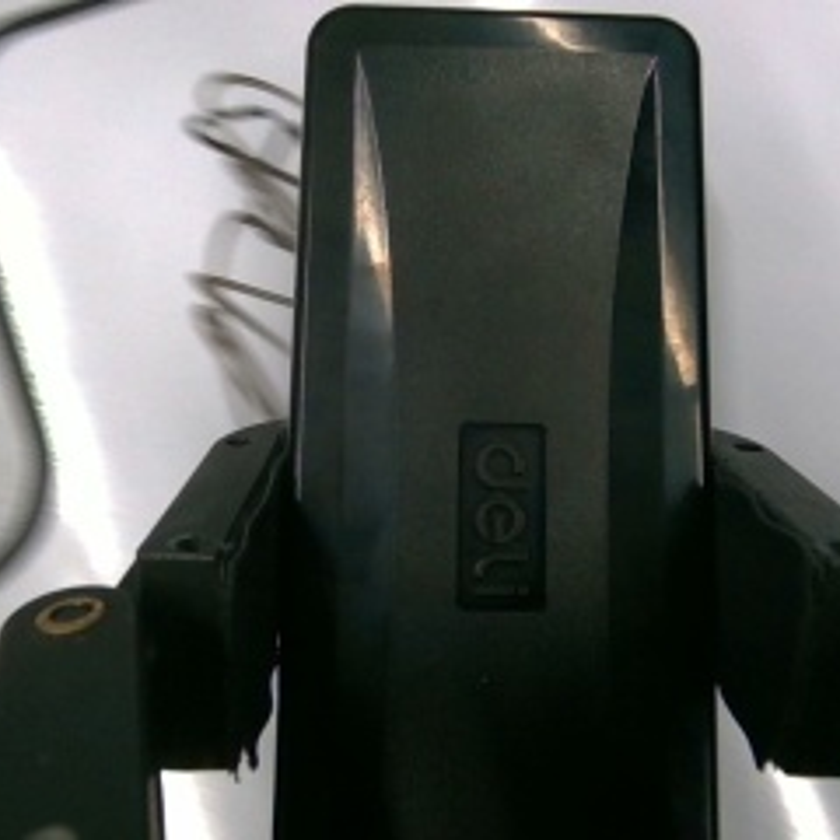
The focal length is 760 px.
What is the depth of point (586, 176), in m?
0.080
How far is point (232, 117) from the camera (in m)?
0.121
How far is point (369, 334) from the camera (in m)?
0.079
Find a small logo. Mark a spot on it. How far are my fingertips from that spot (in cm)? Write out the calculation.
Where the fingertips would meet: pixel (464, 463), depth: about 11.2 cm
Small logo: pixel (502, 449), depth: about 7.7 cm
Ahead = object depth - fingertip depth = 7.7 - 11.2 = -3.5 cm
Right of the fingertips: about 0.1 cm
Down from the fingertips: about -0.3 cm
Straight-line distance = sqrt(ahead^2 + right^2 + down^2) = sqrt((-3.5)^2 + 0.1^2 + (-0.3)^2) = 3.5 cm
